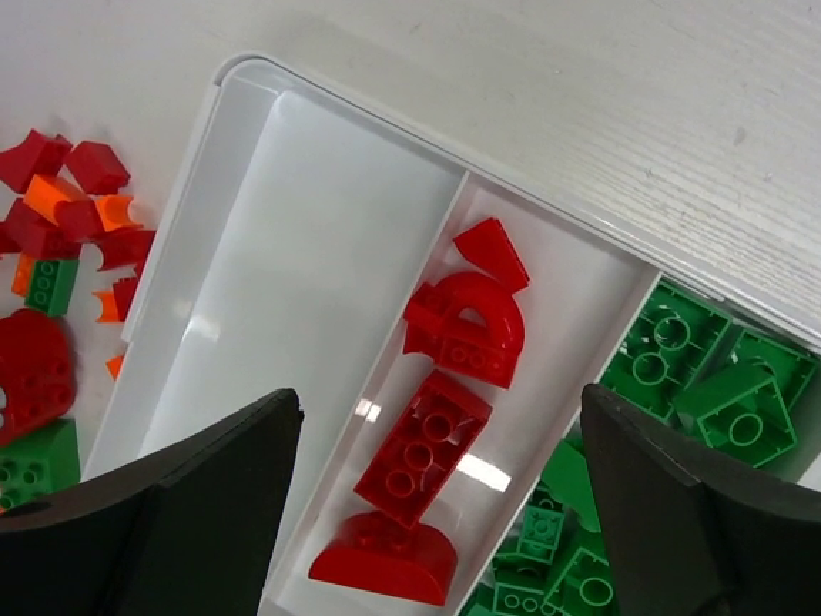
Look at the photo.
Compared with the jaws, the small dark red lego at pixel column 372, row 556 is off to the left.
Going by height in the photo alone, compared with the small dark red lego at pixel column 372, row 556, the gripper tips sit higher.
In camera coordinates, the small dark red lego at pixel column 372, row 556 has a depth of 246 millimetres.
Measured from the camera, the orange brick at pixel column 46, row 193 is 268 millimetres away.
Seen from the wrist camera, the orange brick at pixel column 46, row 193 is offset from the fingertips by 192 millimetres left.
